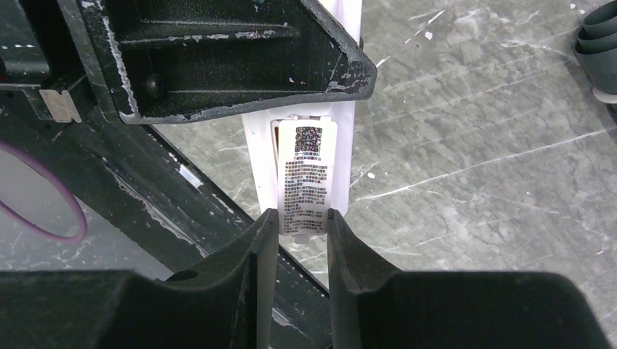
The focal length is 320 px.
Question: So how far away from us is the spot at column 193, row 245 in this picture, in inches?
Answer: approx. 14.5 inches

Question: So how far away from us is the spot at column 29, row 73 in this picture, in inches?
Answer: approx. 3.0 inches

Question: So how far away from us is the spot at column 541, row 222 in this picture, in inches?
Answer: approx. 13.9 inches

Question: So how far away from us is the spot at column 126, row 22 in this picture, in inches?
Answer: approx. 3.2 inches

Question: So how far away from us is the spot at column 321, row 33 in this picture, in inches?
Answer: approx. 3.9 inches

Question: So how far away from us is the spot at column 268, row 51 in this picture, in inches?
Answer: approx. 3.9 inches

